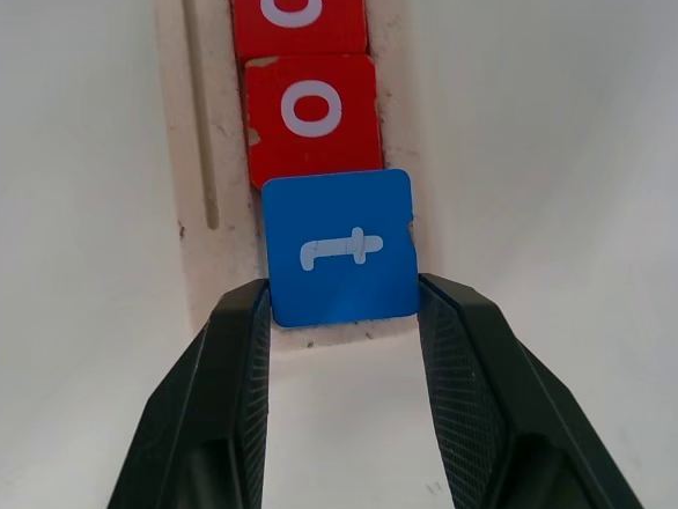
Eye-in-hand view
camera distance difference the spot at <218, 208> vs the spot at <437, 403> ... 20 mm.
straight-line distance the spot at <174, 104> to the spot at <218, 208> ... 28 mm.
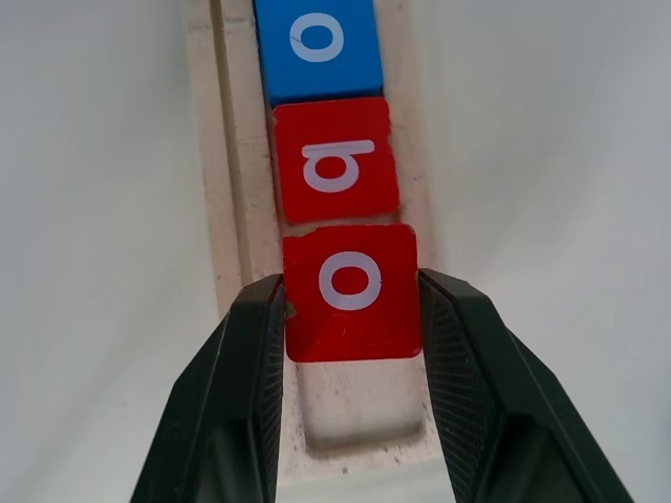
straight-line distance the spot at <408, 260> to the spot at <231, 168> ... 53 mm.
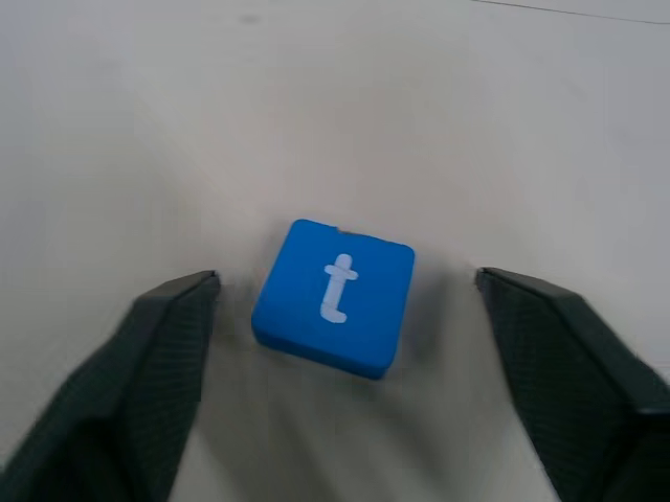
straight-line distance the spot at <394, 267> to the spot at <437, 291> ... 17 mm.
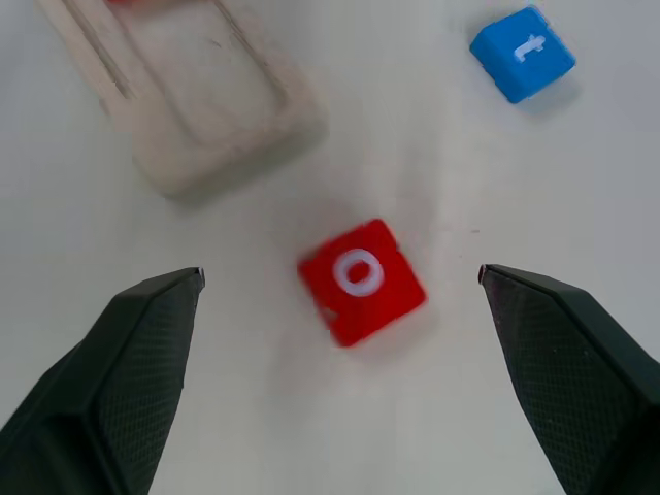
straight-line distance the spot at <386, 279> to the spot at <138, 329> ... 93 mm.
